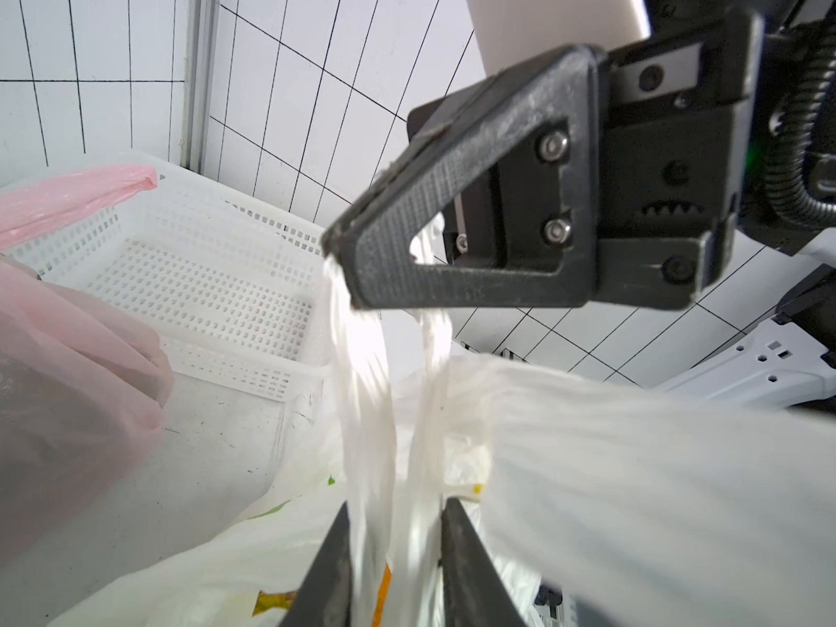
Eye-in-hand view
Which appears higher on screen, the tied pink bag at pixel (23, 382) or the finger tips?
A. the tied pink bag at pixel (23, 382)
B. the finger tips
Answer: A
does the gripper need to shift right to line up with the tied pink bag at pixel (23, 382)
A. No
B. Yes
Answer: A
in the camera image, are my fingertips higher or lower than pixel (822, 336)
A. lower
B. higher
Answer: A
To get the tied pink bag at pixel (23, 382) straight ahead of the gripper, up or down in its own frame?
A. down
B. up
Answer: A
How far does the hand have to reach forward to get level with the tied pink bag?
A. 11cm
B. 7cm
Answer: A
